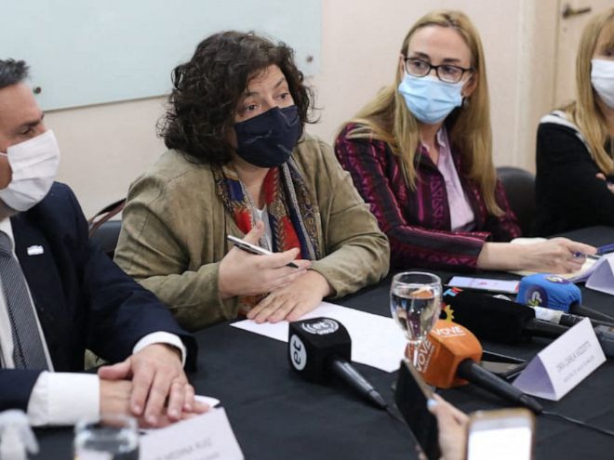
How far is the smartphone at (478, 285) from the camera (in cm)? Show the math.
Edge pixels: (447, 282), (518, 287)
Physical span across the line of sight ≈ 17.4 cm
Span in pixels = √((518 − 447)² + (287 − 282)²) = 71 px
Focal length ≈ 880 px
Depth = focal length × physical span / span in pixels = 880 × 17.4 / 71 = 215.7 cm
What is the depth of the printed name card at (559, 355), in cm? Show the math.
Edge pixels: (514, 386), (591, 322)
Physical span across the line of sight ≈ 17.0 cm
Span in pixels = √((591 − 514)² + (386 − 322)²) = 100 px
Depth = focal length × physical span / span in pixels = 880 × 17.0 / 100 = 149.6 cm
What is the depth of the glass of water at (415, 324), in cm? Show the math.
Edge pixels: (417, 271), (417, 367)
Physical span across the line of sight ≈ 15.9 cm
Span in pixels = 367 − 271 = 96 px
Depth = focal length × physical span / span in pixels = 880 × 15.9 / 96 = 145.8 cm
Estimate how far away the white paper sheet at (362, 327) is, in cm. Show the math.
Edge pixels: (233, 322), (395, 370)
Physical span across the line of sight ≈ 34.8 cm
Span in pixels = √((395 − 233)² + (370 − 322)²) = 169 px
Depth = focal length × physical span / span in pixels = 880 × 34.8 / 169 = 181.2 cm
